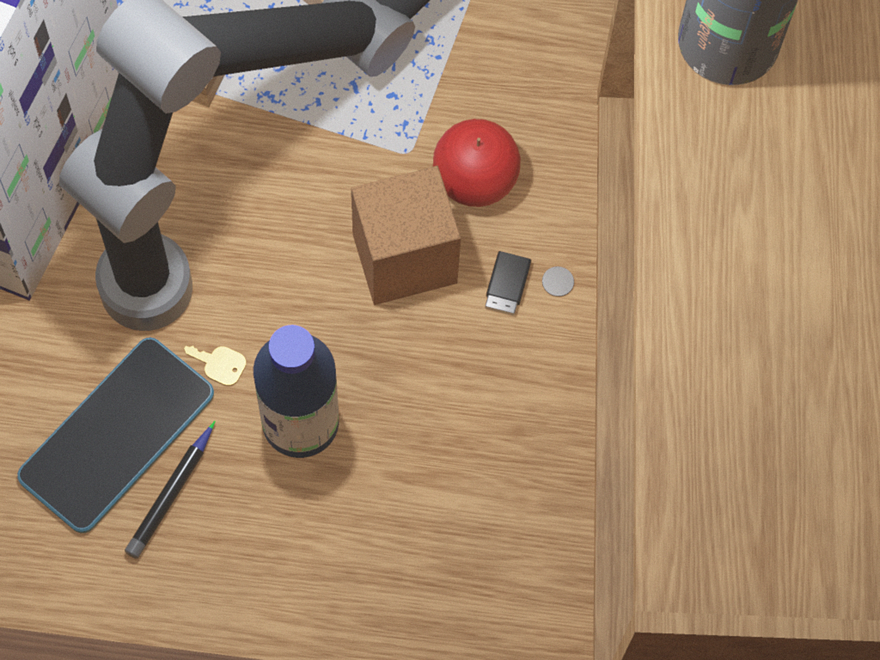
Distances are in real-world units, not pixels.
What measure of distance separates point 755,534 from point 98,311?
573 millimetres

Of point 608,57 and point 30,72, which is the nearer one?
point 30,72

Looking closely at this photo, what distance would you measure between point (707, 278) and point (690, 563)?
0.596ft

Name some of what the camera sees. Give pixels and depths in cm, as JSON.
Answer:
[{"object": "marker", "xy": [168, 495], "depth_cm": 154.5}, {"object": "plug", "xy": [507, 283], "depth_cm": 161.2}]

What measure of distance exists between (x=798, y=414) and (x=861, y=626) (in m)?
0.133

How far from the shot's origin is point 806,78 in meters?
1.377

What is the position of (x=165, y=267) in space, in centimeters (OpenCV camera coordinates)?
(-20.0, -4.5, 156.0)

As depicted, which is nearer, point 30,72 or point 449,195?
point 30,72

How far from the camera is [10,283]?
158.5 cm

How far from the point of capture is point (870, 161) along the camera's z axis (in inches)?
53.42

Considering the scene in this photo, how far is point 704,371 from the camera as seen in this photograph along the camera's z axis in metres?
1.304

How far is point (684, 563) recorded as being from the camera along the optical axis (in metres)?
1.261

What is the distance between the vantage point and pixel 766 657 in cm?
129.8

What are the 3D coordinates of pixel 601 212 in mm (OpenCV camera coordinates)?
(123, -89, 1631)

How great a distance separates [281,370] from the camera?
1437mm

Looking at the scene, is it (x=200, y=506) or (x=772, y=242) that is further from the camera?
(x=200, y=506)

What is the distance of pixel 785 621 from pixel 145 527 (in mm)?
503

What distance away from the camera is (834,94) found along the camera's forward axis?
1.373 metres
